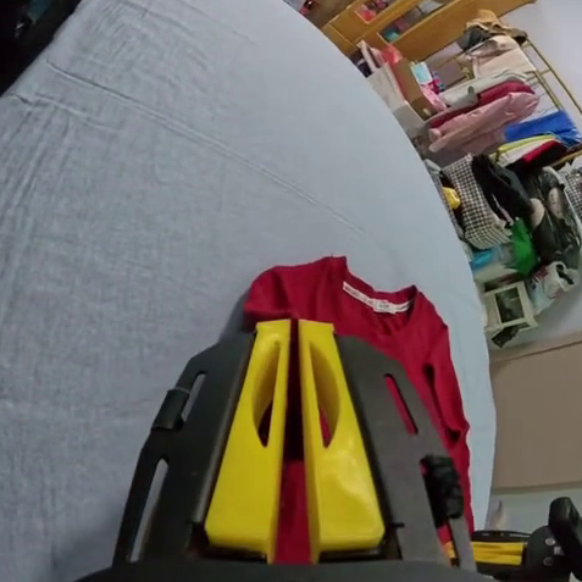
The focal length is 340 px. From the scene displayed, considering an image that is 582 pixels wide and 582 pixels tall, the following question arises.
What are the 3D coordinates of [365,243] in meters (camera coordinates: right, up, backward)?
(0.106, 0.069, -0.486)

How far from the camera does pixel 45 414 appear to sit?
165 mm

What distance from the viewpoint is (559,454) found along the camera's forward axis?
5.533ft

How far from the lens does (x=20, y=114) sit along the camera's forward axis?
203 mm

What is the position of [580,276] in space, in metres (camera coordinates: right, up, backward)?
(1.946, 0.156, -1.853)

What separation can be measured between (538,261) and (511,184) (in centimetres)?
58.2

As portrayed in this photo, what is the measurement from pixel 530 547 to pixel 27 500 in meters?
0.537

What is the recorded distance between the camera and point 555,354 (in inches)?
74.56

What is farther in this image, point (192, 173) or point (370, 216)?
point (370, 216)

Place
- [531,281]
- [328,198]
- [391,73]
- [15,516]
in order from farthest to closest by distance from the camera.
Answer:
1. [391,73]
2. [531,281]
3. [328,198]
4. [15,516]

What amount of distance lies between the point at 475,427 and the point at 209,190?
0.634 m

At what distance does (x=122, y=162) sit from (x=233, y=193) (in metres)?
0.113

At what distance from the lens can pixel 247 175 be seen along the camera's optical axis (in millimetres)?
358

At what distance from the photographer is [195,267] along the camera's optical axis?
277 mm

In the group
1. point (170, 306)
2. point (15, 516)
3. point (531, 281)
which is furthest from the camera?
point (531, 281)

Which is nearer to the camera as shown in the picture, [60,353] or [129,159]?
[60,353]

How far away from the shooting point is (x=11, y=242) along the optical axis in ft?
0.593

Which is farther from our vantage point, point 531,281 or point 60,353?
point 531,281

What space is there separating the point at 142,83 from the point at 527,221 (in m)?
2.016

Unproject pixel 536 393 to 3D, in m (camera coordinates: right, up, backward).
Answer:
(1.669, -0.649, -1.919)

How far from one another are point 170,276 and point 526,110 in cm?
266.3

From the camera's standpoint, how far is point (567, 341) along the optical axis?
1.859 metres

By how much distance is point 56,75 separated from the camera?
233mm
